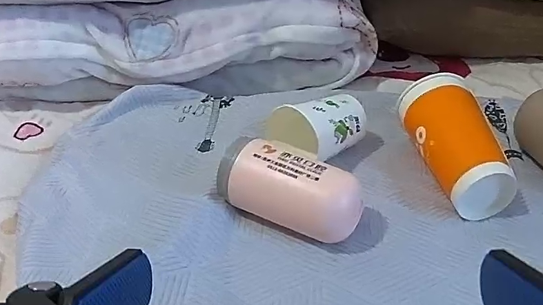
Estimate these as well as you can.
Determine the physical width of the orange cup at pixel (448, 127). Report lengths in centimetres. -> 7.0 centimetres
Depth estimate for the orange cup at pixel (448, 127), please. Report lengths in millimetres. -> 459 millimetres
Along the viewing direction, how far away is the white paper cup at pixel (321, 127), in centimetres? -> 45.8 centimetres
